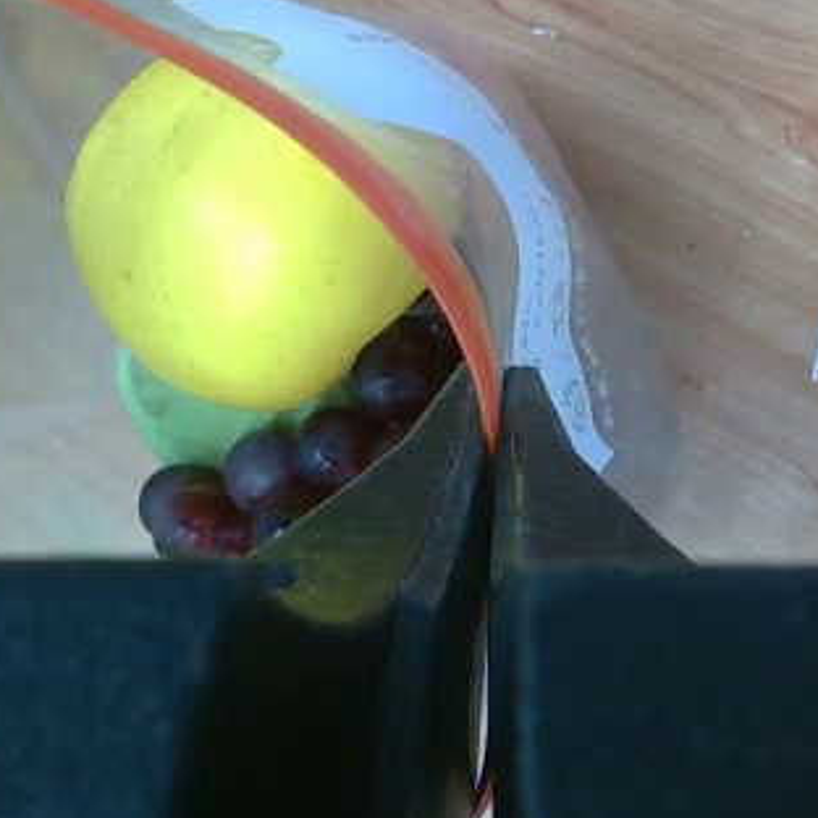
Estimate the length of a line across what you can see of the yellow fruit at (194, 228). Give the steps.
Actual span ≈ 6.9 cm
Opposite edges: (91, 132), (344, 368)
Span in the image = √((344 − 91)² + (368 − 132)²) = 346 px
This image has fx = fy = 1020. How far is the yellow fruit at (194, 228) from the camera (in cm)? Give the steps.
Depth = focal length × actual span / span in the image = 1020 × 6.9 / 346 = 20.3 cm
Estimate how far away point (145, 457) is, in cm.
38.5
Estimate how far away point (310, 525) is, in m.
0.09
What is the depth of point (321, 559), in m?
0.08
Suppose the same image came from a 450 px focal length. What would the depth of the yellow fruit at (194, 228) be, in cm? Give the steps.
Depth = focal length × actual span / span in the image = 450 × 6.9 / 346 = 9.0 cm
